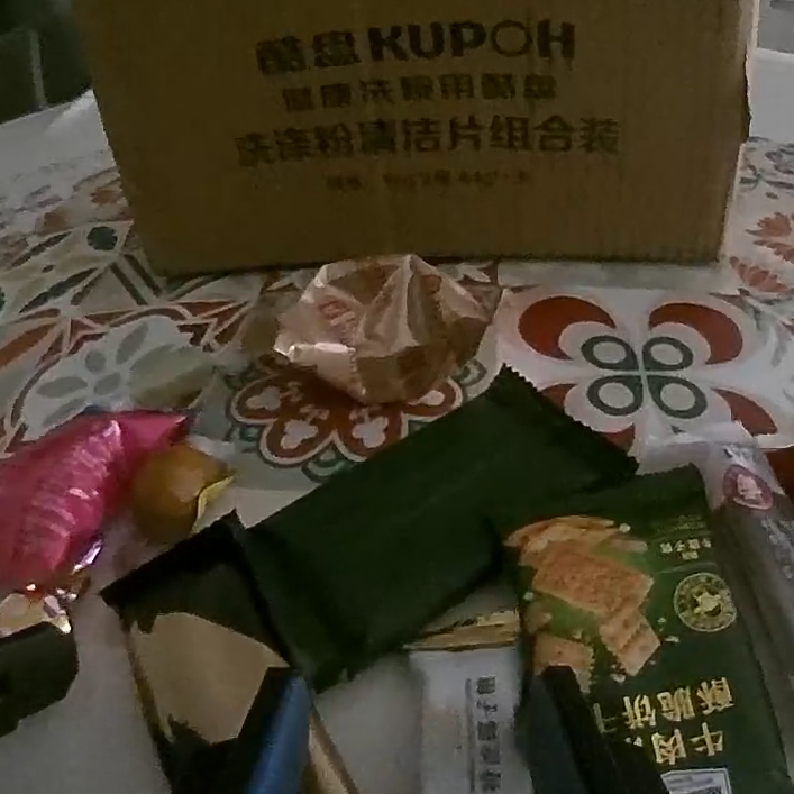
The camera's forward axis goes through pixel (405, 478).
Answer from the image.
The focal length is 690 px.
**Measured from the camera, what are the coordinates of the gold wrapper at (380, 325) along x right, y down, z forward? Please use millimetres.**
(-10, -47, 185)

